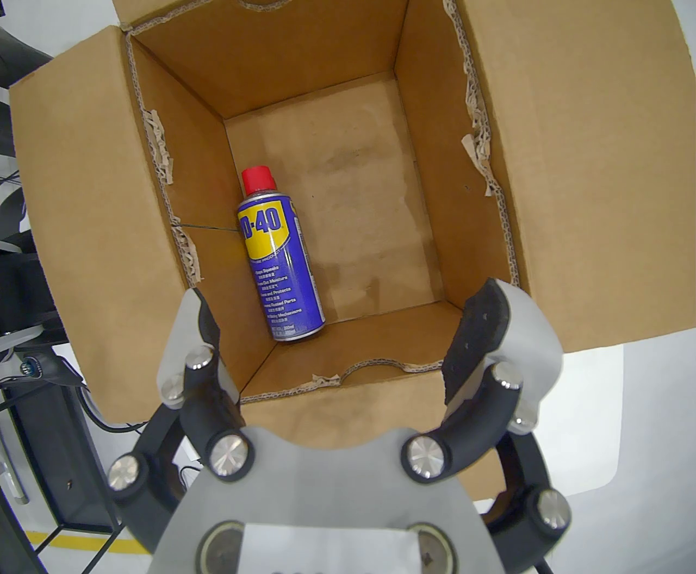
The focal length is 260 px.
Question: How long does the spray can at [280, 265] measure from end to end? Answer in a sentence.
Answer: It comes to about 7.6 in.

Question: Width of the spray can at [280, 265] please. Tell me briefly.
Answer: 2.4 in or so.

